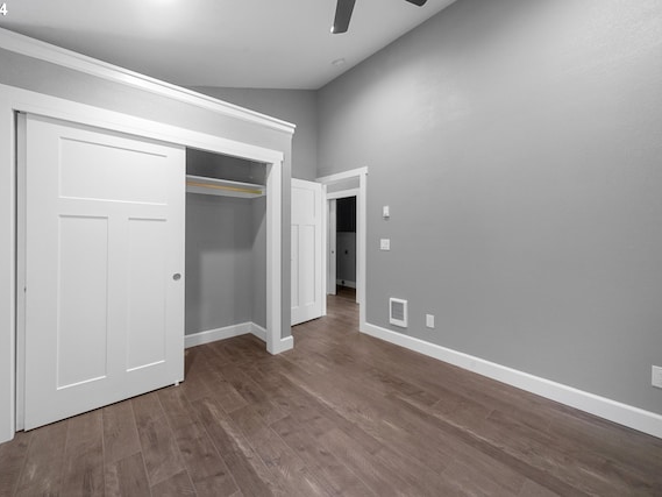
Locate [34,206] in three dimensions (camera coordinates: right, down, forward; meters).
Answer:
(-1.87, -0.26, 1.77)

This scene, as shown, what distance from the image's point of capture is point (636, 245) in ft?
6.29

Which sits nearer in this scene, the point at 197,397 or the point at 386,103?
the point at 197,397

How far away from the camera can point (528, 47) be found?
235 cm

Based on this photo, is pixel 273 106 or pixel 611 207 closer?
pixel 611 207

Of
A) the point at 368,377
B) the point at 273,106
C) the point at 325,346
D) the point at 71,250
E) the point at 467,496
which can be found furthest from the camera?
the point at 273,106

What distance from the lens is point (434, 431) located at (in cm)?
185

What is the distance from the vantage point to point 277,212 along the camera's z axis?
9.94ft

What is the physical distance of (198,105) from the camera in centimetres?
244

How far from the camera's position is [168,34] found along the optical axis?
2460 millimetres

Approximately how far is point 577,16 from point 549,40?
18 cm

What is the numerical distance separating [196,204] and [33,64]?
5.27ft

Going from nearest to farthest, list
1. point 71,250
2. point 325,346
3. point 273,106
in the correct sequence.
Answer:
point 71,250
point 325,346
point 273,106

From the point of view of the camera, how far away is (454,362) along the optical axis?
9.32 ft

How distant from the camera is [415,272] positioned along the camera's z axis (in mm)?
3185

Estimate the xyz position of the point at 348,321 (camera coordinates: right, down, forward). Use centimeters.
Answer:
(25, 109, 424)

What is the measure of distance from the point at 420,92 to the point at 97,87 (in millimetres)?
2897

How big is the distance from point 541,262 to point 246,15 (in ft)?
10.5

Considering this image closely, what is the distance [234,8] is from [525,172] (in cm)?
275

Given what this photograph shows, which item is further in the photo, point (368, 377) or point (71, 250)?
point (368, 377)

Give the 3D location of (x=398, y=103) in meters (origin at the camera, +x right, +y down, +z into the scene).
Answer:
(0.77, -1.68, 3.30)

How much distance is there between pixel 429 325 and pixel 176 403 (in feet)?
7.97

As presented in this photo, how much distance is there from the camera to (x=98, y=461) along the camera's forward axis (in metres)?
1.55
